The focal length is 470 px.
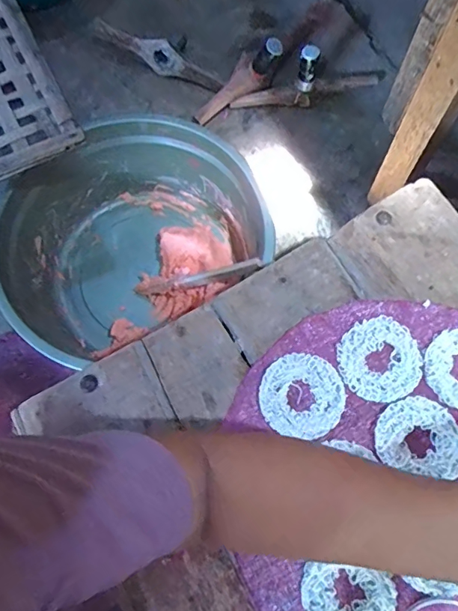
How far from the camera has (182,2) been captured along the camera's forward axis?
109.4cm

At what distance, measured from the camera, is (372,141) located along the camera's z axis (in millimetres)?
946

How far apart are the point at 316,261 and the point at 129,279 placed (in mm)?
465

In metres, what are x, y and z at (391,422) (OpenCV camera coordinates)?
(0.153, 0.110, 0.440)

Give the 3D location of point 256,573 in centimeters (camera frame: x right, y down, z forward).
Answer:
(2.4, 23.7, 41.4)

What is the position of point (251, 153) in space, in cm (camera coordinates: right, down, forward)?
(4.6, -30.7, 94.2)

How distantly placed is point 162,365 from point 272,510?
0.691 feet

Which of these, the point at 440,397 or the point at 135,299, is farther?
the point at 135,299

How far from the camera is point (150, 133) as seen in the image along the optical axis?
77.3 centimetres

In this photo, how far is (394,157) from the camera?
75.6 centimetres

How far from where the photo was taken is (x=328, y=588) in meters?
0.41

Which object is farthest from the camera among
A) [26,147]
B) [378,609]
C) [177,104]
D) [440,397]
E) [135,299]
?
[177,104]

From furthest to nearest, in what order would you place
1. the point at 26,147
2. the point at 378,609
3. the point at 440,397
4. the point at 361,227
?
the point at 26,147
the point at 361,227
the point at 440,397
the point at 378,609

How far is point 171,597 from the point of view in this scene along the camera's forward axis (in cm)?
40.9

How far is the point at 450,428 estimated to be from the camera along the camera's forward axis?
0.44 metres

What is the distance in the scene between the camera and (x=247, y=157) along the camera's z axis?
941mm

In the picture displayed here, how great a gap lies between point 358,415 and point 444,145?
2.323 feet

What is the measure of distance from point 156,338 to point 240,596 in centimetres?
24.7

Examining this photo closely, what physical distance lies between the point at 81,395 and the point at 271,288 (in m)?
0.22

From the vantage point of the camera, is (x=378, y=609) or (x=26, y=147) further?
(x=26, y=147)

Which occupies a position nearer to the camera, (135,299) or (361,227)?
(361,227)

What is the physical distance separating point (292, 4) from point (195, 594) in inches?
47.03

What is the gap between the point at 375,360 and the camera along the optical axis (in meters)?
0.46
